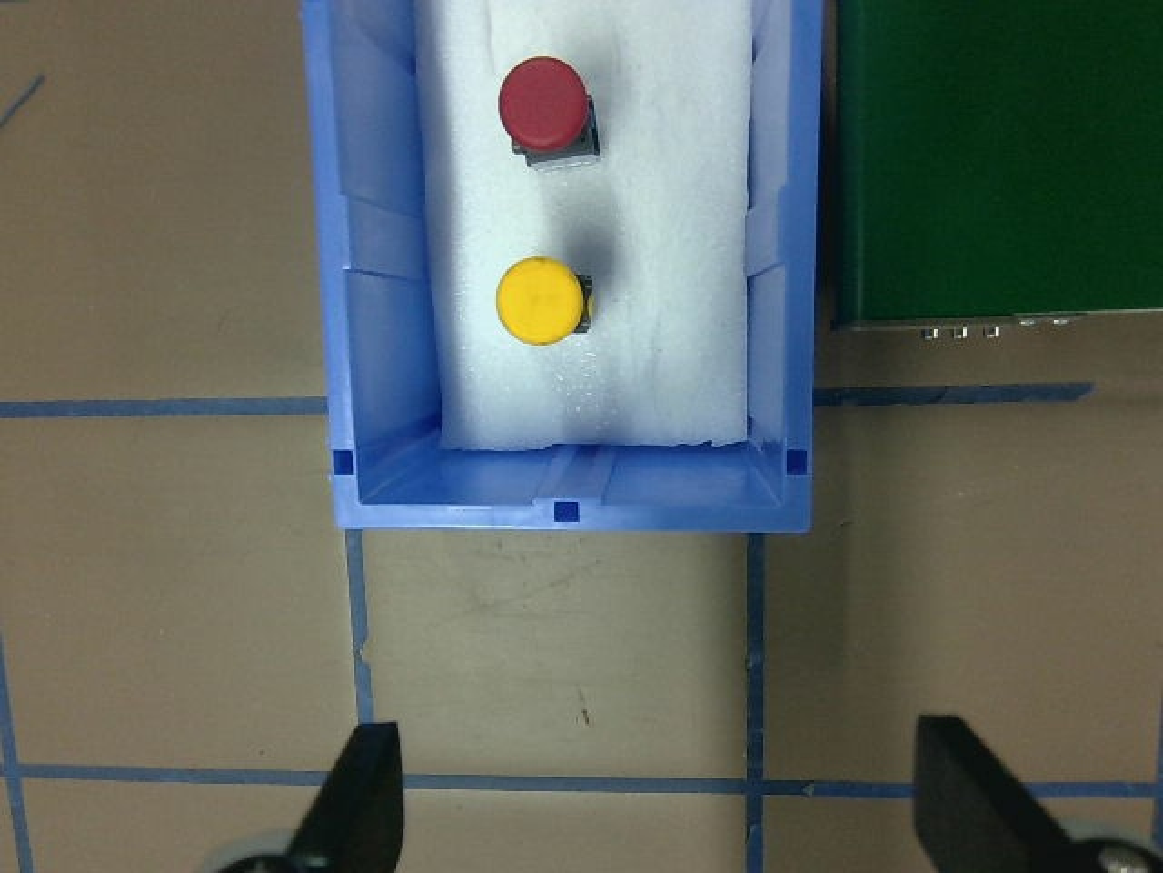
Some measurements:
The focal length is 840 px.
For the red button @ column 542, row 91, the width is 0.037m.
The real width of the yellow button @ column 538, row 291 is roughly 0.038m.
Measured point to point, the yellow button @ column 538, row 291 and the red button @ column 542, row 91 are 0.083m apart.
